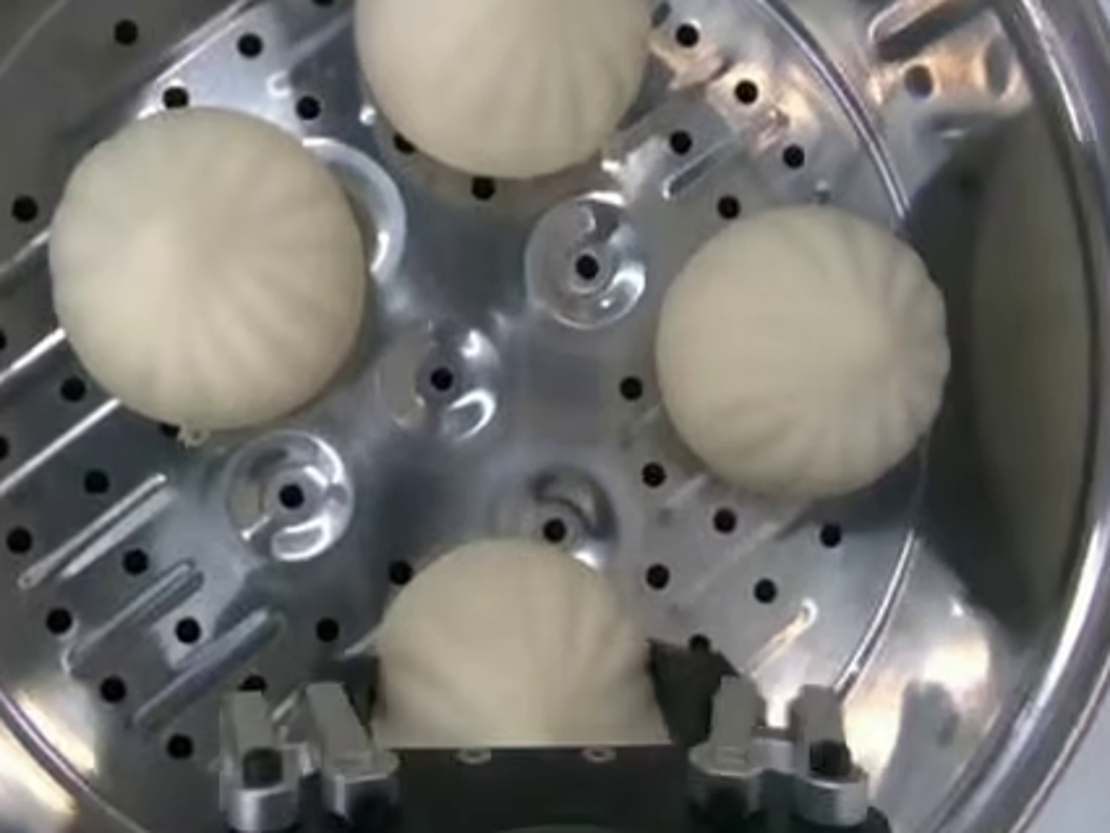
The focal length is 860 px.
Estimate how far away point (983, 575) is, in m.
0.206
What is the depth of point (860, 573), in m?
0.245
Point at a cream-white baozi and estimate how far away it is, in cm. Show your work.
Position in the image: (803, 356)
Opposite edges: (656, 352), (946, 352)
Size in the image = 946 − 656 = 290 px
Actual size ≈ 6.7 cm
Depth = focal length × actual size ÷ size in the image = 860 × 6.7 ÷ 290 = 19.9 cm
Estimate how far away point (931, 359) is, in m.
0.200
